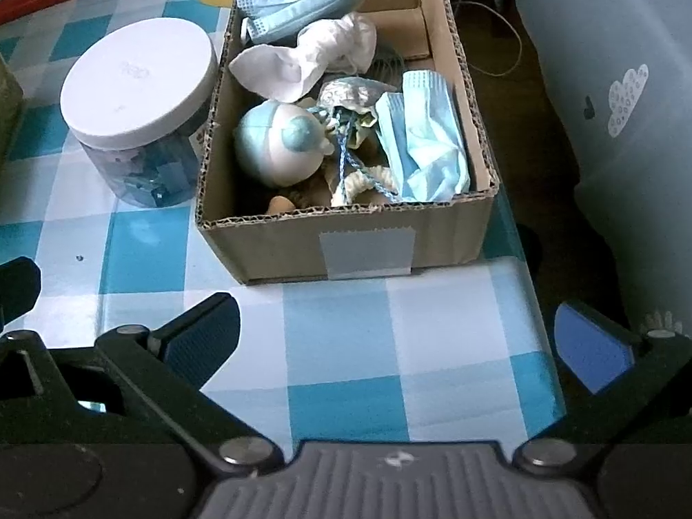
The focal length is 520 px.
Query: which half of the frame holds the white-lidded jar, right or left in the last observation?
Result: left
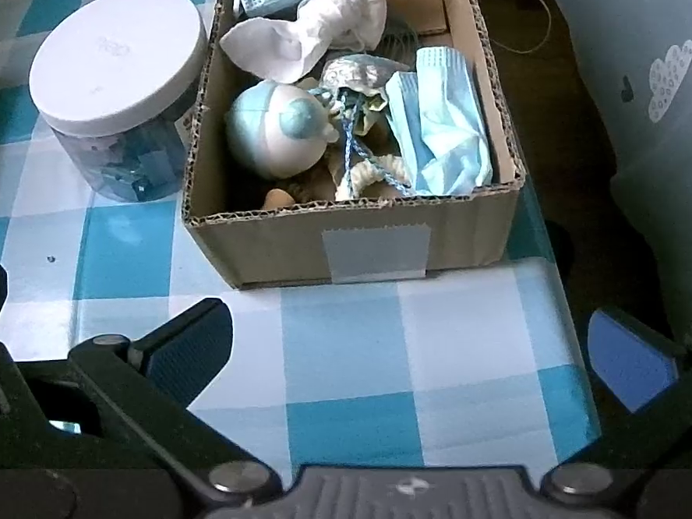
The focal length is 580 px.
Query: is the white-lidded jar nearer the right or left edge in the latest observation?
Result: left
